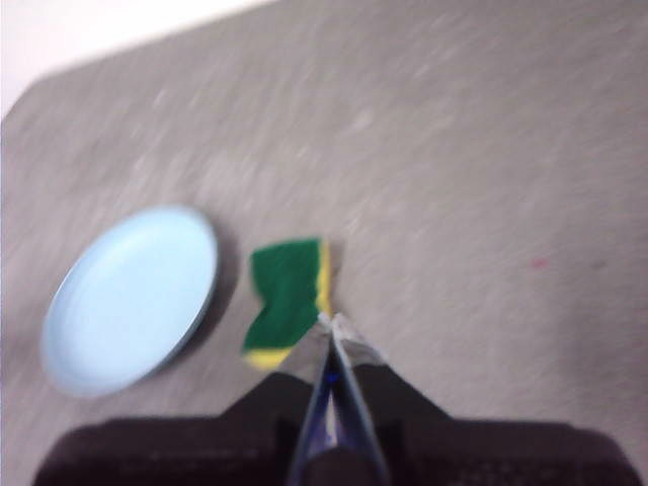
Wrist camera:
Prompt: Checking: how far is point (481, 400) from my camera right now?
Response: ~29.8 cm

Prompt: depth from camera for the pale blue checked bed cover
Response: Pale blue checked bed cover not found

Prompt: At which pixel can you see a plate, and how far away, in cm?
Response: (130, 297), 46.7 cm

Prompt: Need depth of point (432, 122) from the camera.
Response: ~44.6 cm

